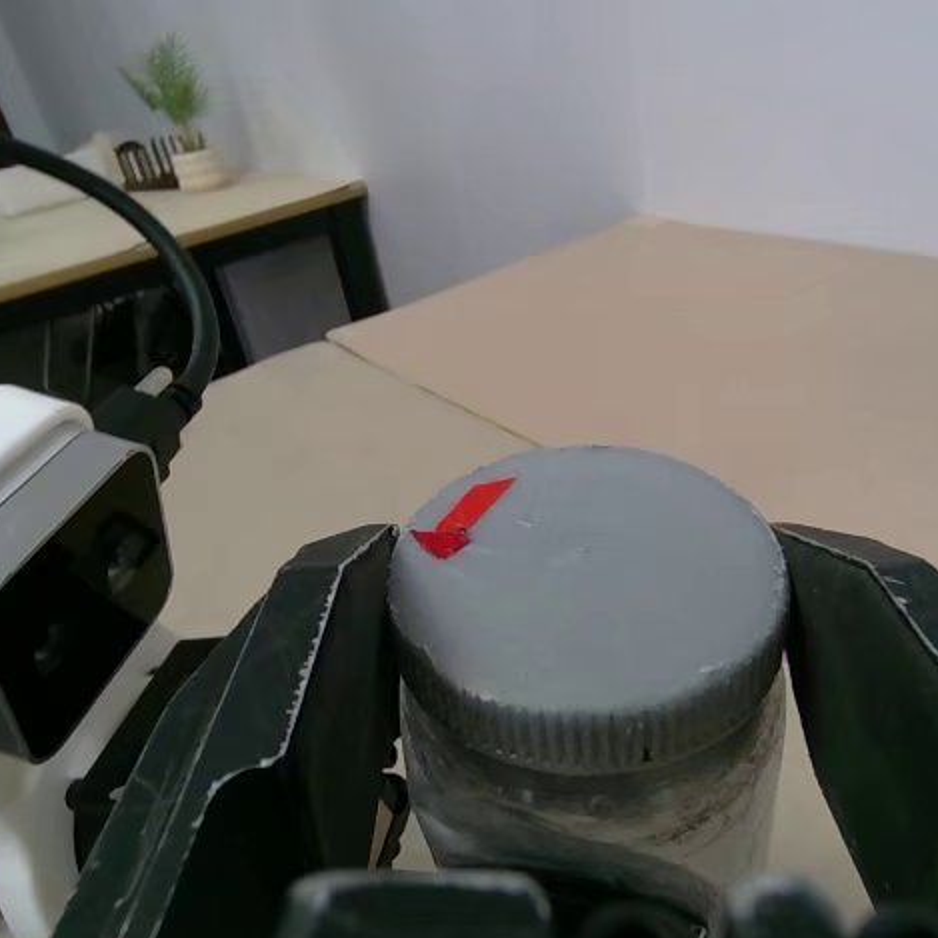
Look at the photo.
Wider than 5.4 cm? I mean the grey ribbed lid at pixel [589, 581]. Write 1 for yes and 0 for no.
0

